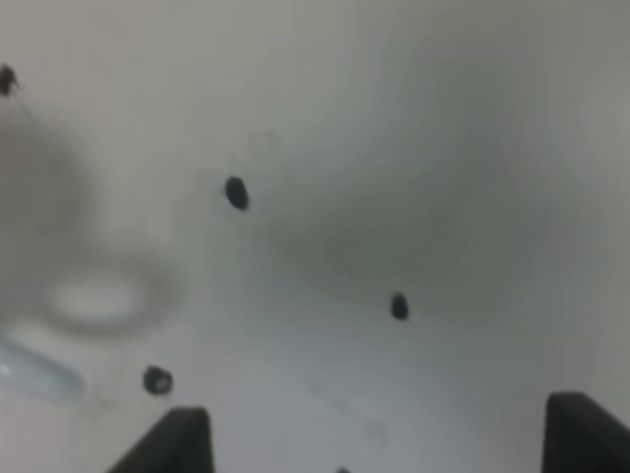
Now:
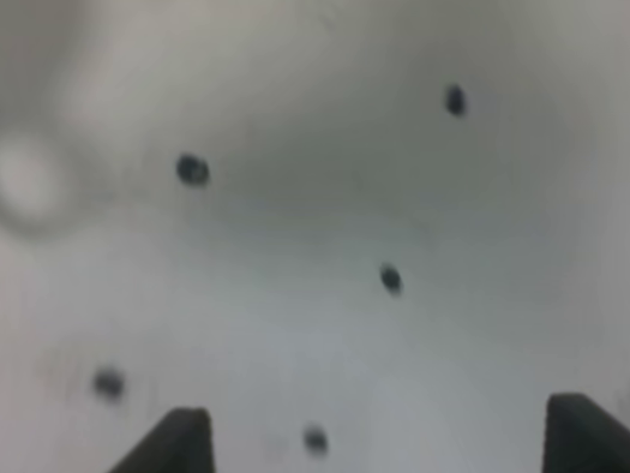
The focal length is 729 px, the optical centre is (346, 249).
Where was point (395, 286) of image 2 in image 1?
out of view
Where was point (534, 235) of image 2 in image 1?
[489, 437]
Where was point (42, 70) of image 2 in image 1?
[21, 301]
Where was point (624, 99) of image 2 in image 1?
[569, 304]
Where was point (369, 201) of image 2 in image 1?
[324, 408]
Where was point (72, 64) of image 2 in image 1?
[49, 295]
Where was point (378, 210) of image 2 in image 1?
[333, 417]
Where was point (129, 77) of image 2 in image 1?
[100, 304]
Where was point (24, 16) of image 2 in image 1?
[9, 255]
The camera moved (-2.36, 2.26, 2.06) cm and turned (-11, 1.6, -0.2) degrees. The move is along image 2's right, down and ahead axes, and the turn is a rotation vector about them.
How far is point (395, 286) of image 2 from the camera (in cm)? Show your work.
Match in image 1: out of view, so can't triangulate
Depth ≈ 25.9 cm
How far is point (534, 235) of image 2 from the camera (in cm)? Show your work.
Match in image 1: (489, 437)
Lens distortion: small
With the camera's turn undone = (489, 437) rotated by (11, -1.6, 0.2) degrees = (464, 293)
Disparity in x = 464 - 534 = -70 px
Pixels from centre = 464 - 346 = 118 px
Depth = (focal length × move right - pixels from centre × move ahead) / disparity = (729 × (-2.36) - 118 × 2.06) / (-70) = (-1720.44 - 243.08) / (-70) = -1963.52 / (-70) = 28.1 cm
